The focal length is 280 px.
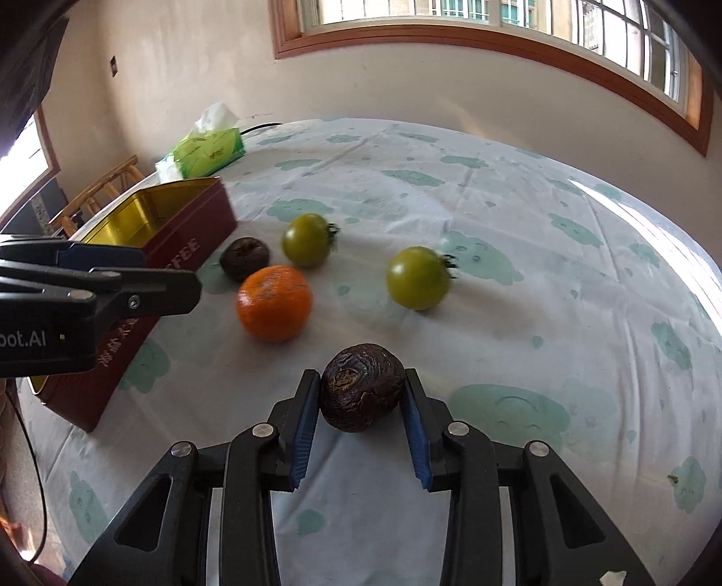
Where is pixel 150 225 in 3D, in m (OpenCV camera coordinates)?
(-0.267, -0.105, 0.271)

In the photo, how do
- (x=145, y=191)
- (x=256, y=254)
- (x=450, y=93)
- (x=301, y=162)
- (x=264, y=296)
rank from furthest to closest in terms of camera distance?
(x=450, y=93) > (x=301, y=162) > (x=145, y=191) > (x=256, y=254) > (x=264, y=296)

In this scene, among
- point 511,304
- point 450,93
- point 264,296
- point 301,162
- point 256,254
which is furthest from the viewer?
point 450,93

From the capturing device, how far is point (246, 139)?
47.9 centimetres

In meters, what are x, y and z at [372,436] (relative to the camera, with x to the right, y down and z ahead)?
(0.006, 0.058, 0.115)

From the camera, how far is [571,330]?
141 millimetres

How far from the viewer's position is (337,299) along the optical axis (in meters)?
0.170

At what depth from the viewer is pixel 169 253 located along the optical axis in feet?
0.551

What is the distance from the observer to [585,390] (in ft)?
0.377

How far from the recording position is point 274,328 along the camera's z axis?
5.29 inches

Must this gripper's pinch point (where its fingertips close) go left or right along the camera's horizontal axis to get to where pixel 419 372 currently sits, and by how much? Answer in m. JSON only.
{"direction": "right", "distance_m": 0.029}

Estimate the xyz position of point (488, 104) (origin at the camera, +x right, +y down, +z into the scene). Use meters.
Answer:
(0.371, -0.583, 0.580)

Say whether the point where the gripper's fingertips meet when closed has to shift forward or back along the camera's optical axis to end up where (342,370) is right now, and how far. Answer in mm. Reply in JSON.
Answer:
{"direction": "back", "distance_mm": 21}

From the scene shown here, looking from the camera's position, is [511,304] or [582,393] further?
[511,304]

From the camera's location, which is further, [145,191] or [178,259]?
[145,191]

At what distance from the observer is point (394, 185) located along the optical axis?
0.881 ft

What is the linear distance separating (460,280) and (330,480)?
14.1 centimetres

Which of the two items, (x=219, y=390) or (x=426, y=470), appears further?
(x=219, y=390)

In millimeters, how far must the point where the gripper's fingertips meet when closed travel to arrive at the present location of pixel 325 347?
31

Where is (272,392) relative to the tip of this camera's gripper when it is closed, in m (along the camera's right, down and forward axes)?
(-0.045, 0.007, 0.003)

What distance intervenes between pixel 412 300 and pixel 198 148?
405mm

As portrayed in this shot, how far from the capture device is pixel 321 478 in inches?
4.07

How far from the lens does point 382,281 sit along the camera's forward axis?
17.8 centimetres

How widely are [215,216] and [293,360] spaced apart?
0.497 feet

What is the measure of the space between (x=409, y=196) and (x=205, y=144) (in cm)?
33.3

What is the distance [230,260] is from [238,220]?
0.090 m

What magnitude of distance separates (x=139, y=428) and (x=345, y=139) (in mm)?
461
